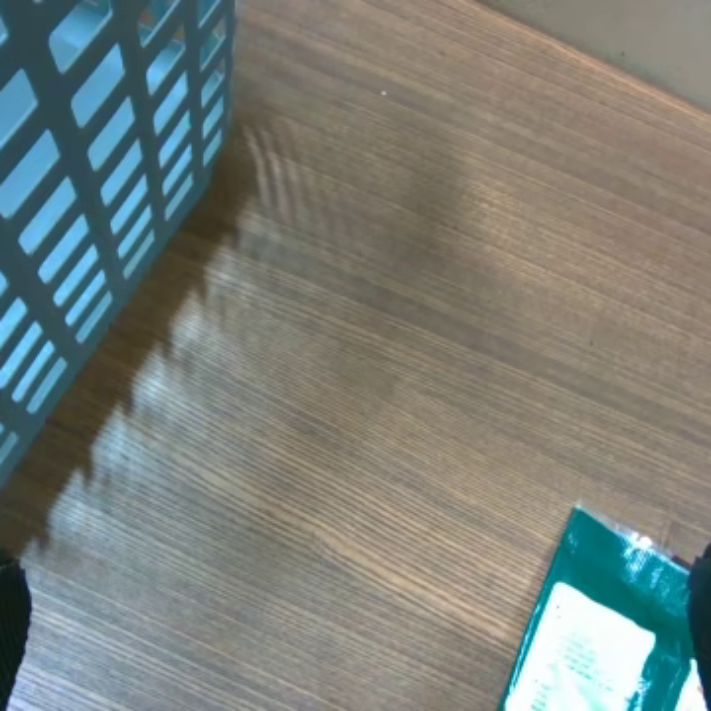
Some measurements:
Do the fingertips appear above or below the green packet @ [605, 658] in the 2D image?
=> above
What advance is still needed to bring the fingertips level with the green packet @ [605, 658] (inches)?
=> 5.4 inches
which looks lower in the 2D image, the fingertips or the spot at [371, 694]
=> the spot at [371, 694]
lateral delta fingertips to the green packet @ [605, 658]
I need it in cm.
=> right 11.4 centimetres
